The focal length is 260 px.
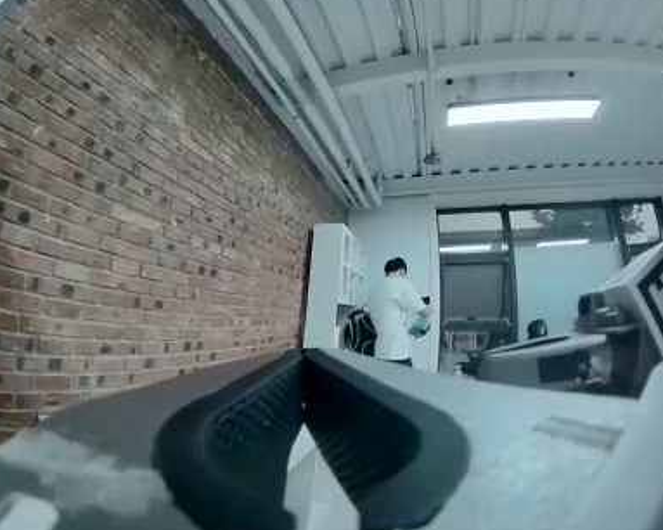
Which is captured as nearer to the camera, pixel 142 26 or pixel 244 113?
pixel 142 26

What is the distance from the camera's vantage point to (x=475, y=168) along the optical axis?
287.2 centimetres

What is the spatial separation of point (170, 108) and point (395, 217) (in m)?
2.80

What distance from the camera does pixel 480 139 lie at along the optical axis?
7.630 feet

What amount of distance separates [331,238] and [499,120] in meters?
1.52

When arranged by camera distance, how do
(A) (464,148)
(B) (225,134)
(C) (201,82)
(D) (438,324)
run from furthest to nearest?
(D) (438,324)
(A) (464,148)
(B) (225,134)
(C) (201,82)

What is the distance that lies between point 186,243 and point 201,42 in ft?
3.37

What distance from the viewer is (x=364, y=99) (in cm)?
190.1

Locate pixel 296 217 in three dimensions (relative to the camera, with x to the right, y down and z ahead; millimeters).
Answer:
(-264, -364, 1980)

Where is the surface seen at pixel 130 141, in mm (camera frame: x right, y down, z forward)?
(-711, -419, 692)

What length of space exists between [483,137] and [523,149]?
22.68 inches

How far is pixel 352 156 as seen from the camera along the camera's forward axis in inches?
83.08

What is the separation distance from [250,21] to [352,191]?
82.54 inches

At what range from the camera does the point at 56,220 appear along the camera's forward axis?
0.50 meters

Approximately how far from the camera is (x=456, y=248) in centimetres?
319.9

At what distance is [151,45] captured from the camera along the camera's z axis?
66.5 centimetres

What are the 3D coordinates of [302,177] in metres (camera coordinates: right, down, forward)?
(-0.234, -0.718, 2.060)

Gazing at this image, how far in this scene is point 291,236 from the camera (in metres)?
1.92

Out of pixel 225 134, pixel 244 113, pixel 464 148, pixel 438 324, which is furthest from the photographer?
pixel 438 324

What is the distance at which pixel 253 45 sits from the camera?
1043mm

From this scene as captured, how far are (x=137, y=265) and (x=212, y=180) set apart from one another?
54.1 centimetres

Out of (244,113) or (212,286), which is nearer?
(212,286)

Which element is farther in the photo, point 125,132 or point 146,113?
point 146,113
